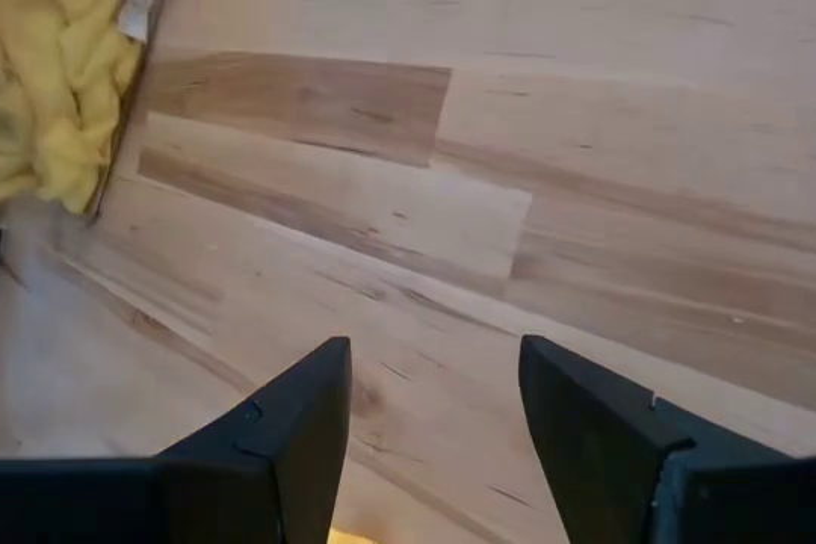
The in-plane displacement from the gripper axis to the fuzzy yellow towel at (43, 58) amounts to 23.8 cm to the left and 7.6 cm up.
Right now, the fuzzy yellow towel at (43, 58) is 34.9 cm from the gripper tips.
